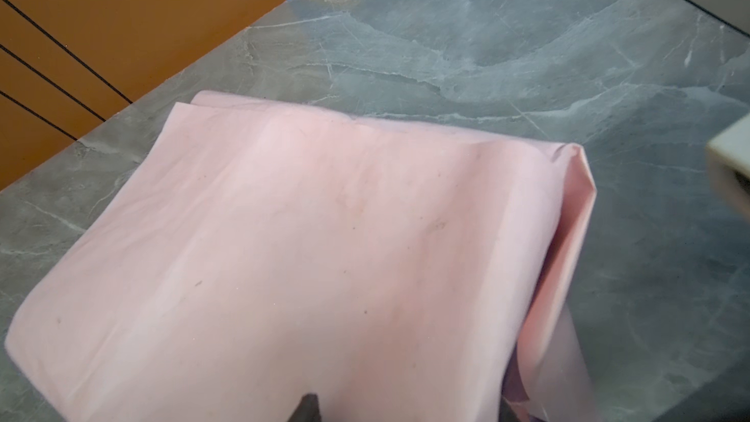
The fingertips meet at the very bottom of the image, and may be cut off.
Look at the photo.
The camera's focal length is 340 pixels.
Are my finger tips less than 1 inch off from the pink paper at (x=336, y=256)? No.
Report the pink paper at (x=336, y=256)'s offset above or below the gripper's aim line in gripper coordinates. 2.7 cm up.
